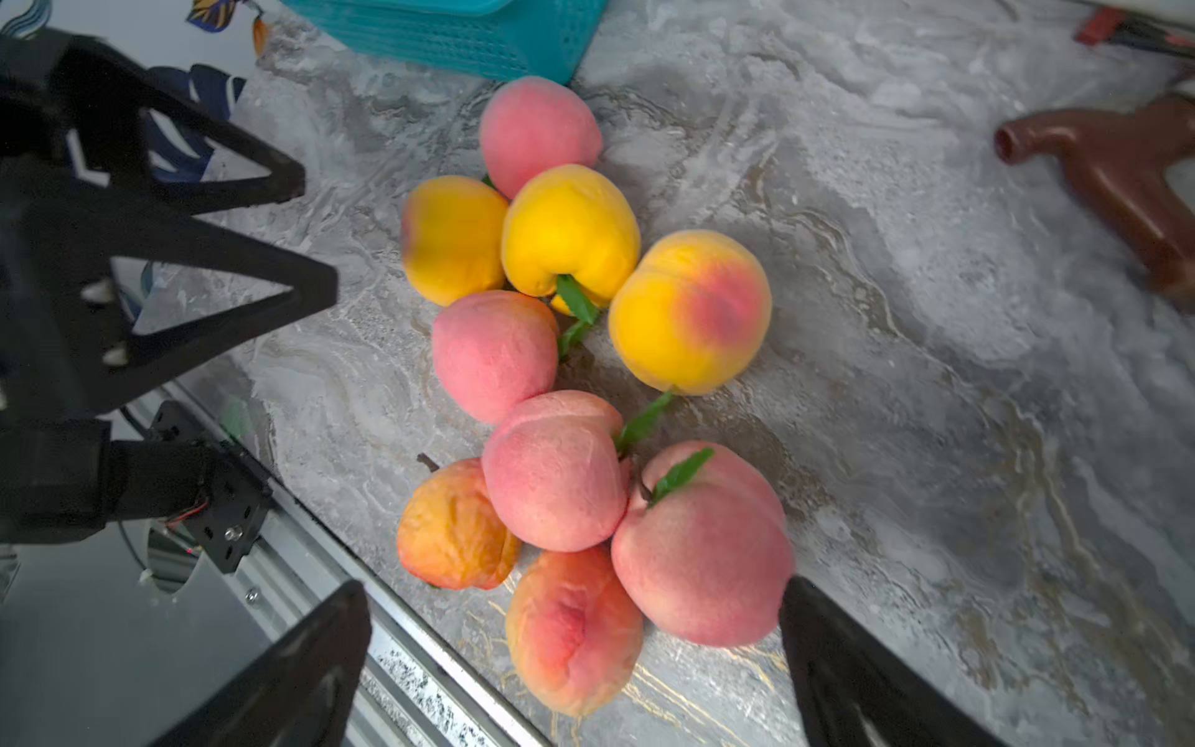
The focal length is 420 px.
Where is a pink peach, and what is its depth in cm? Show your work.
Position in the image: (495, 333)
Endpoints: (441, 383), (553, 314)
Apparent size = √((553 - 441)² + (383 - 314)²) = 132 px
True size ≈ 7.4 cm
Distance = focal length × true size / apparent size = 420 × 7.4 / 132 = 23.5 cm
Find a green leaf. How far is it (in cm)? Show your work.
Position in the image: (682, 473)
Endpoints: (651, 494), (714, 451)
Apparent size = √((714 - 651)² + (494 - 451)²) = 76 px
True size ≈ 3.3 cm
Distance = focal length × true size / apparent size = 420 × 3.3 / 76 = 18.2 cm
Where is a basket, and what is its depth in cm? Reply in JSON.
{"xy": [504, 40], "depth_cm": 27.7}
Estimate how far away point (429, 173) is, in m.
0.37
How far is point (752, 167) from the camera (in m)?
0.26
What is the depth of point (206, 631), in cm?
35.4
